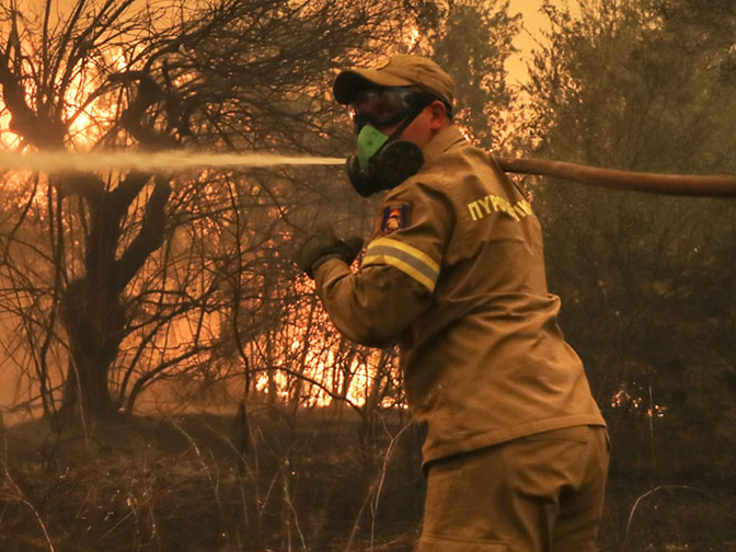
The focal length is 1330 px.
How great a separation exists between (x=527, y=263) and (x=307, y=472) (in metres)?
6.55

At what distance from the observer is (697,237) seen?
1182cm

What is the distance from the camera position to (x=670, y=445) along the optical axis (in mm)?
11654

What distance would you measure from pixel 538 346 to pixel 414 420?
1.48 feet

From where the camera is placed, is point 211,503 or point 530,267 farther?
point 211,503

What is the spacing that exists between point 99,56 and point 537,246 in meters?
7.81

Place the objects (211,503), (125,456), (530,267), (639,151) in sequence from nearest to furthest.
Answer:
(530,267) < (211,503) < (125,456) < (639,151)

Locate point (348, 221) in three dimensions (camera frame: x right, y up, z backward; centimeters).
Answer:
(-24, 60, -1505)

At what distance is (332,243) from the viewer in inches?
143

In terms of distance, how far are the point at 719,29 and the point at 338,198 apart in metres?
5.13

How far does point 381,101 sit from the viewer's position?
3.60 metres

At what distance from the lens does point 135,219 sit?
37.1 feet

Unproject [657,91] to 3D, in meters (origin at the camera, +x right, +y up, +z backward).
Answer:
(2.52, 1.64, -12.52)

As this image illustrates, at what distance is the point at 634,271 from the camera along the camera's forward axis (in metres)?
11.8

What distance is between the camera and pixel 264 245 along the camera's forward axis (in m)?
10.4

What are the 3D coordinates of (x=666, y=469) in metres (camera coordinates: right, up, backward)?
(2.38, -1.58, -11.38)

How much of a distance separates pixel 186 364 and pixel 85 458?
3.56 meters

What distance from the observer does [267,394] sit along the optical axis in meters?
9.60

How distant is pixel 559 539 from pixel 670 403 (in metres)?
8.66

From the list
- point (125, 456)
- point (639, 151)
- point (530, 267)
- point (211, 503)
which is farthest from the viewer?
point (639, 151)

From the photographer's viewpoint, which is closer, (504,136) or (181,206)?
(181,206)

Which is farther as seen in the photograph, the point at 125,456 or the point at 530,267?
the point at 125,456

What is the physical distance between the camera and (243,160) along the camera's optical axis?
6048 mm
